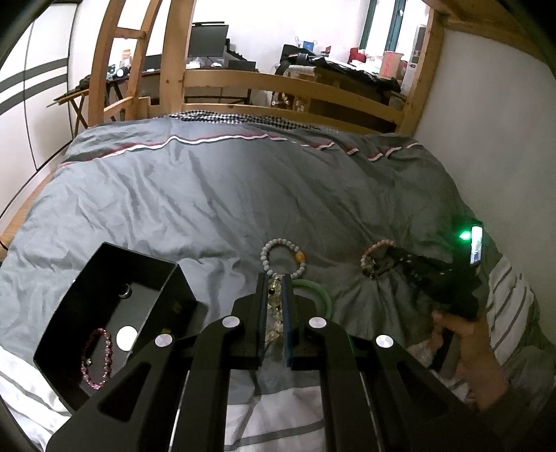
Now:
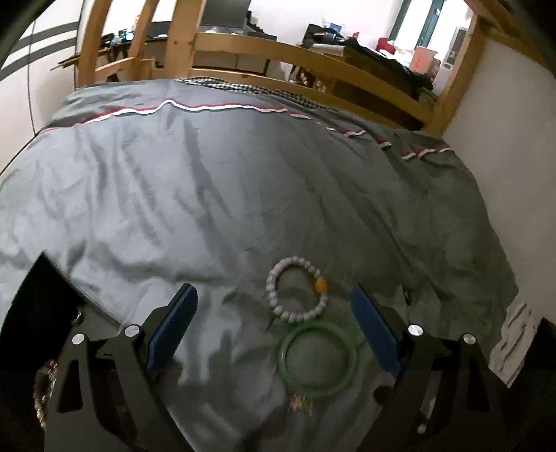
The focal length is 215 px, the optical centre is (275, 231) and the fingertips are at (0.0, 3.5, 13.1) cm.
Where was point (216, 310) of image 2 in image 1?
[228, 273]
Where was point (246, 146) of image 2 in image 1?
[237, 167]
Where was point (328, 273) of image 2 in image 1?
[304, 248]
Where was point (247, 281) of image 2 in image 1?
[247, 254]
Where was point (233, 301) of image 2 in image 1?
[238, 266]
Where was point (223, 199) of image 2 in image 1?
[225, 205]
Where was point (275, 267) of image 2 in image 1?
[265, 246]
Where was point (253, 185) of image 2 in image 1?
[245, 194]
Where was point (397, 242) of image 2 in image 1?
[361, 224]
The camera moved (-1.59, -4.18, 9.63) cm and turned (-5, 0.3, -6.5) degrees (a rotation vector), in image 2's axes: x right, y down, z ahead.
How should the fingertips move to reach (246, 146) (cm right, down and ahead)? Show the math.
In image 1: (237, 167)
Lens distortion: small
Corrected for the turn = (237, 167) rotated by (5, -0.3, 6.5) degrees = (243, 142)
Disparity in y = 142 - 146 = -4 px, too small to triangulate
Estimated depth: about 29.4 cm
Right of the camera: about -4.3 cm
Down from the camera: about -12.4 cm
From the fingertips = (right, down, depth) - fingertips = (-4.3, -12.4, 29.4) - (0.0, 3.5, 13.1) = (-4.3, -15.9, 16.3) cm
Between the fingers? no
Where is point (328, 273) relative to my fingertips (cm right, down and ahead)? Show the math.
In image 1: (304, 248)
Lens distortion: small
Corrected for the turn = (304, 248) rotated by (5, -0.3, 6.5) degrees = (302, 232)
Disparity in y = 232 - 273 = -41 px
Pixels from centre = 232 - 231 = 1 px
Depth = (focal length * move down - pixels from centre * move ahead) / disparity = (215 * (-4.18) - 1 * 9.63) / (-41) = (-898.7 - 9.63) / (-41) = -908.33 / (-41) = 22.2 cm
Right of the camera = (x - centre x) * depth / focal length = (328 - 275) * 22.2 / 215 = 5.5 cm
Down from the camera = (y - centre y) * depth / focal length = (273 - 231) * 22.2 / 215 = 4.3 cm
From the fingertips = (right, down, depth) - fingertips = (5.5, 4.3, 22.2) - (0.0, 3.5, 13.1) = (5.5, 0.8, 9.1) cm
Between the fingers? no
